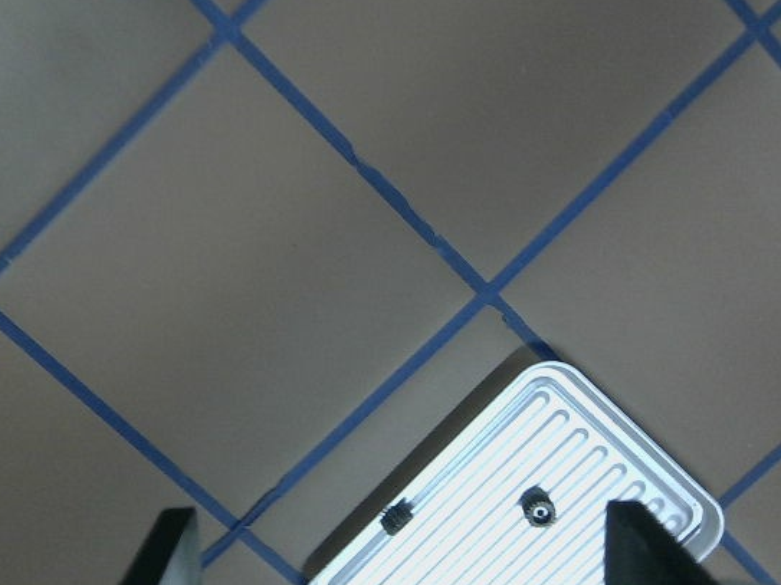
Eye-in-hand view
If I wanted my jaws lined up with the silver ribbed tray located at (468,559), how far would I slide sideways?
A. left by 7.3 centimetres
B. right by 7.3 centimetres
B.
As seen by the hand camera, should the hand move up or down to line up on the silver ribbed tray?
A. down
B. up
A.
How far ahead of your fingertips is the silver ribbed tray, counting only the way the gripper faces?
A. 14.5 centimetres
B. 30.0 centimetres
B.
